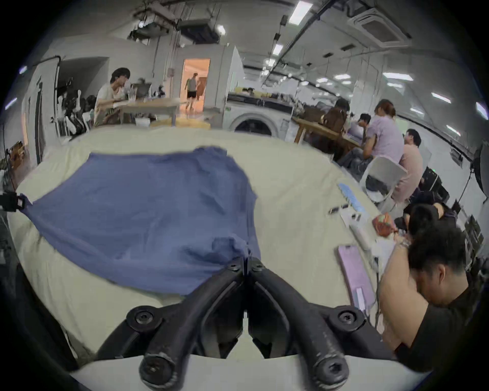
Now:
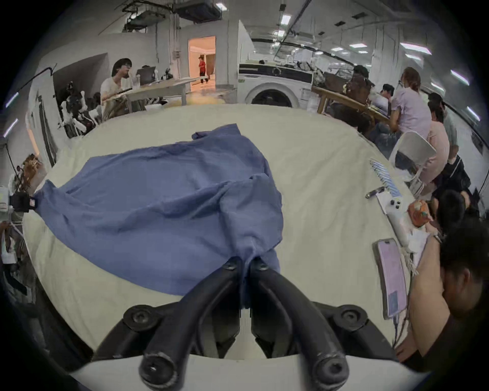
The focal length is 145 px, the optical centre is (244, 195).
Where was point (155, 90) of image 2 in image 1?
[149, 107]
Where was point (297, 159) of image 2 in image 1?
[271, 181]
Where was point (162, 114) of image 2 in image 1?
[153, 131]
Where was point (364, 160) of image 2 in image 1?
[332, 183]
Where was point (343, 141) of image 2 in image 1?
[314, 167]
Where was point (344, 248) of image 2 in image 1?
[310, 249]
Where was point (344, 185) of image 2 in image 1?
[311, 202]
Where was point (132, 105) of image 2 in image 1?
[124, 116]
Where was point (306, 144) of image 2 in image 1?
[280, 169]
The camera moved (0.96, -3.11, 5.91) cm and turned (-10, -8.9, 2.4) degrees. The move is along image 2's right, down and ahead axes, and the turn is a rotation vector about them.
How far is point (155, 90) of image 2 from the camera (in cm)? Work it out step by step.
Same point in image 1: (149, 107)
Lens distortion: too large to triangulate
Estimated depth ~ 73.3 cm
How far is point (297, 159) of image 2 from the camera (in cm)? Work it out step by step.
Same point in image 1: (271, 181)
Lens distortion: small
Corrected for the turn = (271, 181) rotated by (10, 8.9, -2.4) degrees = (295, 152)
Shift in y = 152 - 159 = -7 px, too small to triangulate
Estimated depth ~ 35.2 cm
